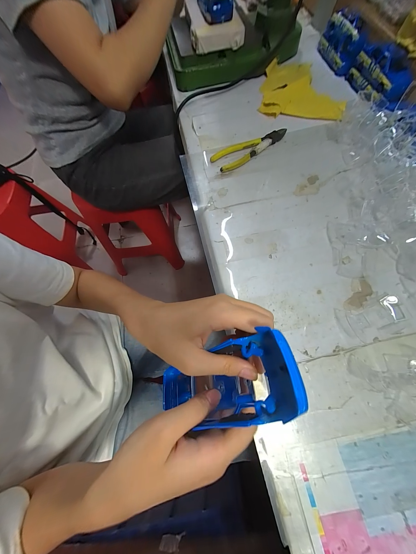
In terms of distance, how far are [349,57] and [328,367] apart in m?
0.641

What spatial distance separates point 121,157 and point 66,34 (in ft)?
0.796

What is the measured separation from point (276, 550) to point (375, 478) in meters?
0.458

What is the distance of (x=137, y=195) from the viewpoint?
22.58 inches

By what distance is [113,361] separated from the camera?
378 mm

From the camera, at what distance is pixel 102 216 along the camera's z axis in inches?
27.52

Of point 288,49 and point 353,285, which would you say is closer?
point 353,285

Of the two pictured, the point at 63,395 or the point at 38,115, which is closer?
the point at 63,395

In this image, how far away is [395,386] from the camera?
22.4 cm

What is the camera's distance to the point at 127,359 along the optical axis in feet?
1.361

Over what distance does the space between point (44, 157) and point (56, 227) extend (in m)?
0.582

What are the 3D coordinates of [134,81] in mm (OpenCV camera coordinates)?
(-130, -346, 340)

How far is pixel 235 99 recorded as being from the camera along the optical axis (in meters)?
0.431

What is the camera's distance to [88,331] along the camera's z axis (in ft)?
1.217

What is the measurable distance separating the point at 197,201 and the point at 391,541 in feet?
1.480

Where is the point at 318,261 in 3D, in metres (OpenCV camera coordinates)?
(0.162, -0.023, 0.284)

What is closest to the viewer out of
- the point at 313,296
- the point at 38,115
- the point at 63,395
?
the point at 313,296

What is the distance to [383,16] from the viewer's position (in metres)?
0.408

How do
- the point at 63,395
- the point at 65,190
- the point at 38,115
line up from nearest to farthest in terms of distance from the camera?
the point at 63,395 → the point at 38,115 → the point at 65,190

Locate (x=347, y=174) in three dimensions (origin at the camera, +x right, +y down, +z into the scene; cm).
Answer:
(24.8, -18.3, 34.2)

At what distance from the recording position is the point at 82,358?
0.338 meters

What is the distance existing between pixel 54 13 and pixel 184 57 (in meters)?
0.243

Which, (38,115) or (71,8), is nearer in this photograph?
(71,8)
